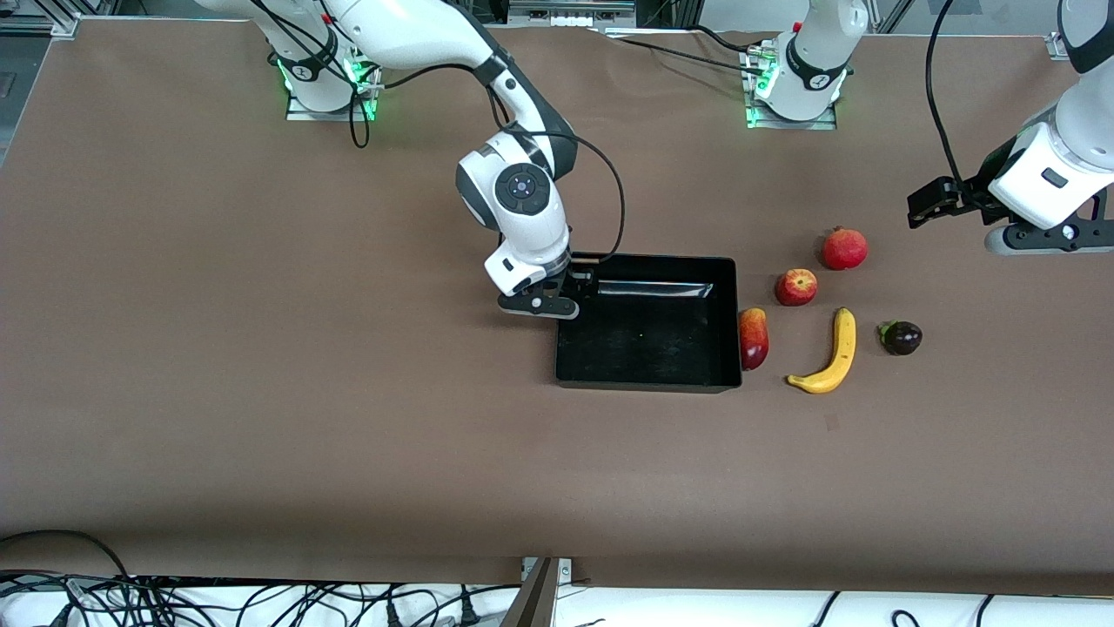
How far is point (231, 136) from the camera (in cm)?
124.3
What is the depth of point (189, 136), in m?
1.249
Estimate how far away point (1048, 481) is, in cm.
101.1
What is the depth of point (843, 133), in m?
1.240
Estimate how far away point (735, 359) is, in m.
1.020
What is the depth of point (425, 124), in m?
1.256
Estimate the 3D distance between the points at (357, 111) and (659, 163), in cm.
68.7
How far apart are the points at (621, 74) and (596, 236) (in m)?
0.395
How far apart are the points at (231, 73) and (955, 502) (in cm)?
171.8
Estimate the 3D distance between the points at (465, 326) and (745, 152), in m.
0.706
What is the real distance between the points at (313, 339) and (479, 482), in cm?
42.2
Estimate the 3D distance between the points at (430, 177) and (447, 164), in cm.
4.7
